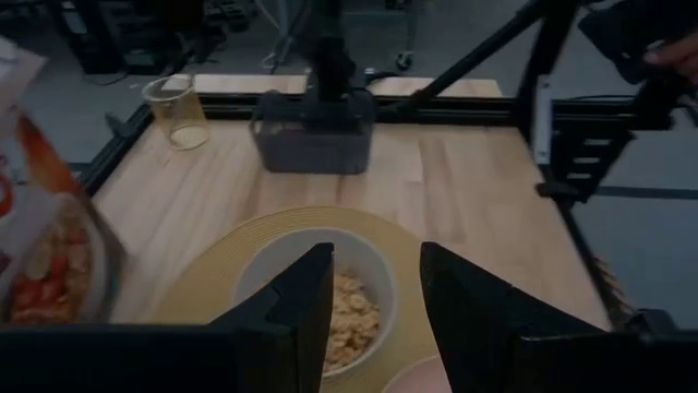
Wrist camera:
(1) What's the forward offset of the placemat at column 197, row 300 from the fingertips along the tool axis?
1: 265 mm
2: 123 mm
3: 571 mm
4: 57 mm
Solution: 1
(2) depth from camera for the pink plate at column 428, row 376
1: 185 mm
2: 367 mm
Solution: 2
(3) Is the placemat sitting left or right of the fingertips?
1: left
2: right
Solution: 1
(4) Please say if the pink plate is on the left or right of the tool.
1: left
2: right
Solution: 2
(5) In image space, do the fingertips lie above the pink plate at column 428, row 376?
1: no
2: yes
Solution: 2
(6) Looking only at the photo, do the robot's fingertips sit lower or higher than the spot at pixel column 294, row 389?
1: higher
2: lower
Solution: 1
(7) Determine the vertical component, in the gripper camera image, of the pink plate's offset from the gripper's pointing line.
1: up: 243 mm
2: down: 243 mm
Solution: 2
